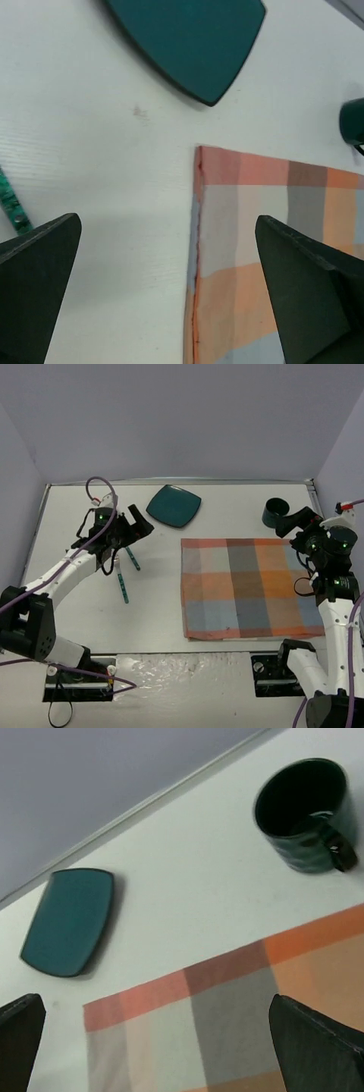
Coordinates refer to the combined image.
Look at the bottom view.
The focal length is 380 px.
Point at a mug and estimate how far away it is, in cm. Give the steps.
Position in the image: (303, 811)
Edges: (293, 763), (316, 873)
Size in pixels = √((316 − 293)² + (873 − 763)²) = 112 px
Actual size ≈ 11.3 cm
Distance = focal length × actual size ÷ size in pixels = 380 × 11.3 ÷ 112 = 38.3 cm
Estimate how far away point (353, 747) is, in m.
0.434
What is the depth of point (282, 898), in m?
0.425
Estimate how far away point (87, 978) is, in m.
0.569
